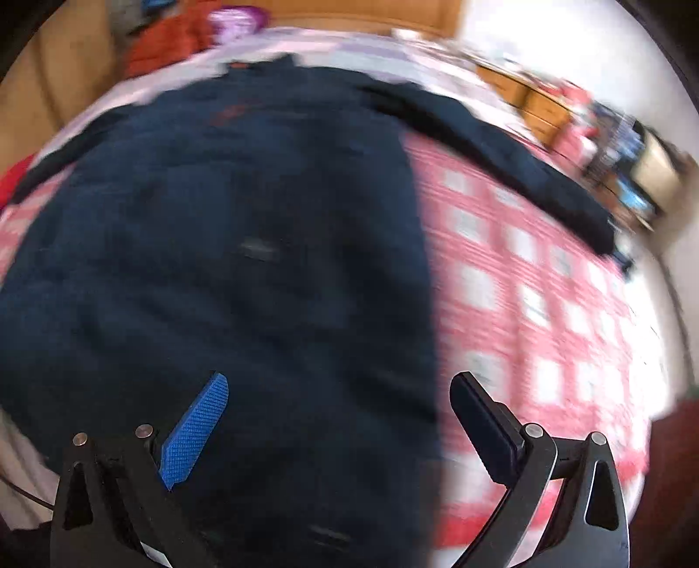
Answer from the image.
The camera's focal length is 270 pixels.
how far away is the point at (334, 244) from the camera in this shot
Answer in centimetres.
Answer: The depth is 16.3 centimetres.
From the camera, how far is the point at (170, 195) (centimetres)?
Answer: Roughly 19.4 centimetres.
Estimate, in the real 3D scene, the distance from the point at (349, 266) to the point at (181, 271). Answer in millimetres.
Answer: It comes to 112 millimetres.
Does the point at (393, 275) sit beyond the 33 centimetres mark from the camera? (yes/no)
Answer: No.
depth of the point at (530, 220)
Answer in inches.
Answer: Estimated at 10.3 inches.
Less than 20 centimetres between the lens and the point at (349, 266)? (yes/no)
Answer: Yes.
